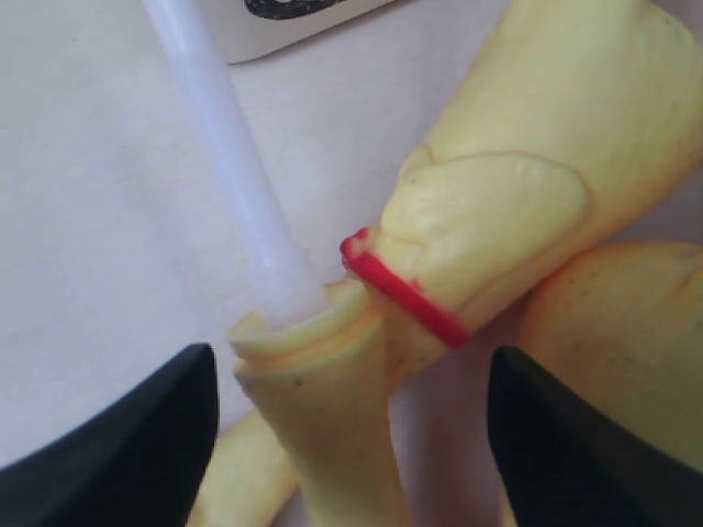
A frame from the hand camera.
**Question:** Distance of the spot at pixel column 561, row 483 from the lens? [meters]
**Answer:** About 0.084m.

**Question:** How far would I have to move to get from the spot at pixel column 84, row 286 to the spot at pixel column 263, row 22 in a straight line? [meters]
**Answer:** That's roughly 0.123m.

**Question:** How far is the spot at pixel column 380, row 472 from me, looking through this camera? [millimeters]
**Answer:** 135mm, roughly.

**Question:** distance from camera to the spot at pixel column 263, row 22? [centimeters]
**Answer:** 21.6cm.

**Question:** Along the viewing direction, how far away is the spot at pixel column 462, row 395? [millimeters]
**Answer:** It's about 201mm away.

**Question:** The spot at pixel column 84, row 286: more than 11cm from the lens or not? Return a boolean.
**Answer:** True

